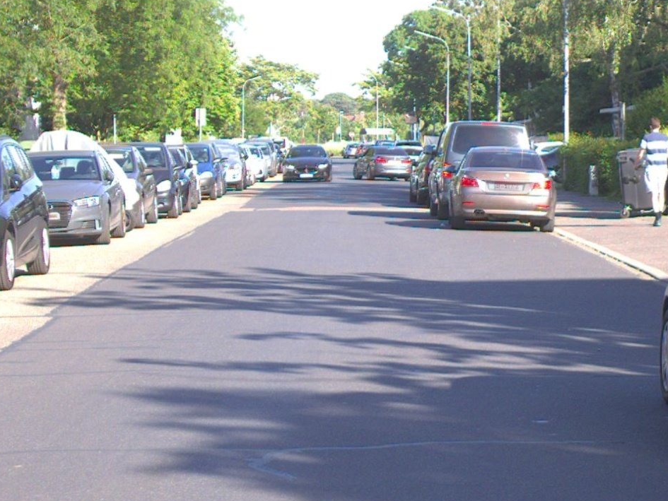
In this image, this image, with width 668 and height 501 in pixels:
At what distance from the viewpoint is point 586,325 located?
20.4 metres

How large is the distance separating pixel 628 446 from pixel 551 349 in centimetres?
590

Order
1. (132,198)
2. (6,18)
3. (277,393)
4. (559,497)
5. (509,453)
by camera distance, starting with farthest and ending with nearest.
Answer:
(6,18), (132,198), (277,393), (509,453), (559,497)

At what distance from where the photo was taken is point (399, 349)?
18.0 m

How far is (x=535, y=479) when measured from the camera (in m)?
11.3

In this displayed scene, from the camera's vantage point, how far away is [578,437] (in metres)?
12.8

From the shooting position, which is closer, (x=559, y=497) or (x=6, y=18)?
(x=559, y=497)

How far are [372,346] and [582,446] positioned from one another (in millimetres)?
5888

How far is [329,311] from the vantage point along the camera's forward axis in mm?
21740

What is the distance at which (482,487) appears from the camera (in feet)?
35.7

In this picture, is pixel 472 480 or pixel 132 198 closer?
pixel 472 480

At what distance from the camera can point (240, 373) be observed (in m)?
15.9

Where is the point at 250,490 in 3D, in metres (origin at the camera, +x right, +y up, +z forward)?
(-0.37, -1.04, 10.68)

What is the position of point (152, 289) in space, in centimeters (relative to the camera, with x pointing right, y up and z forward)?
(-187, -40, 2501)

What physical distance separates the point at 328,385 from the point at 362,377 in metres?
0.66

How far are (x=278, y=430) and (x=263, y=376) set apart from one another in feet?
9.14

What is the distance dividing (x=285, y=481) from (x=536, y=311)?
11319mm

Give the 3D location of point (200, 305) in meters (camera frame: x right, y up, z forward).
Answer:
(-1.25, -0.51, 22.64)

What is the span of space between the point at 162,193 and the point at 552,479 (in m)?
29.8

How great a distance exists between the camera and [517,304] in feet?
76.1

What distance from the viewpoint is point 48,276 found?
2800 cm

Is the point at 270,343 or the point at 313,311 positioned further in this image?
the point at 313,311

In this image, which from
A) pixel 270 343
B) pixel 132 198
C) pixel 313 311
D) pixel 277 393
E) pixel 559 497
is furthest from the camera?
pixel 132 198
